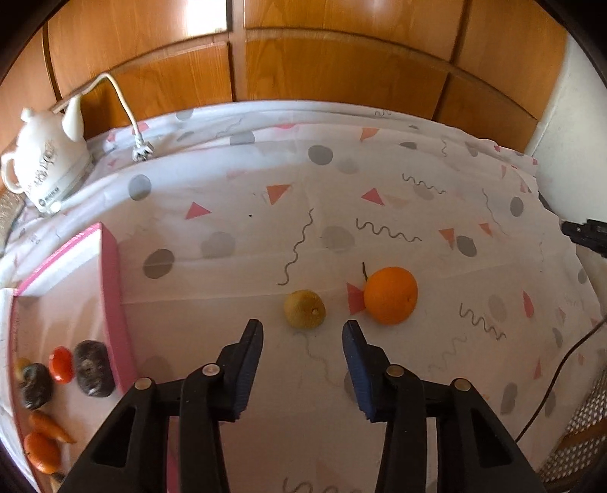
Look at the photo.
Measured across, the small yellow-green fruit comes to 27 mm.
The orange sits 141 mm from the camera.
The estimated distance from the orange at pixel x=390, y=295 to the pink-rimmed tray at pixel x=110, y=265 is 219 mm.
The small yellow-green fruit sits 142 mm from the camera.
The depth of the pink-rimmed tray is 148 mm.
